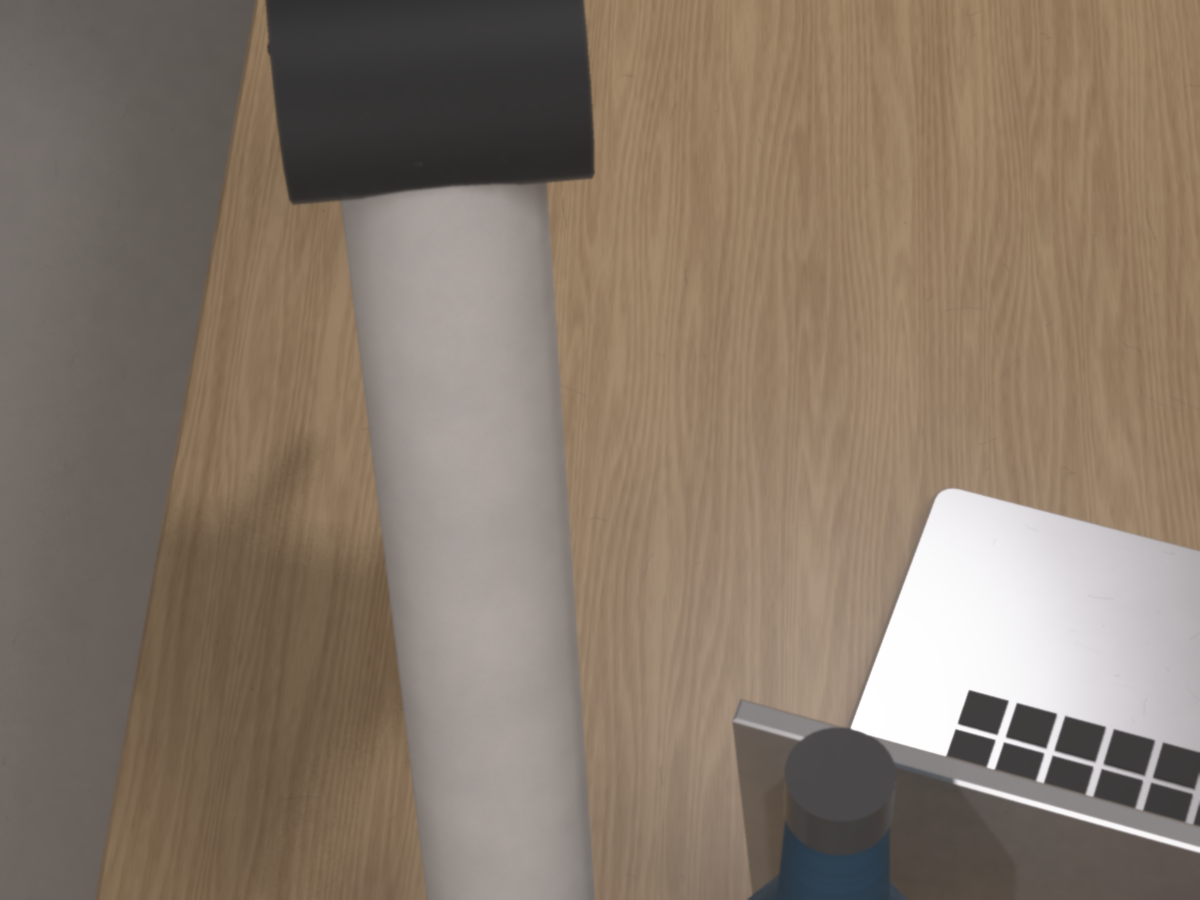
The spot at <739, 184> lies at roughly 4.6 ft from the camera.
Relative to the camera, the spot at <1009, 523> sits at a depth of 4.1 ft.
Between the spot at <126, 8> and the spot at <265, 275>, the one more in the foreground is the spot at <265, 275>.
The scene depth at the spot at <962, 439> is 4.3 ft.
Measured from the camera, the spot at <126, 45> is 9.1 ft away.
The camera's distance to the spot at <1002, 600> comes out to 4.0 ft.
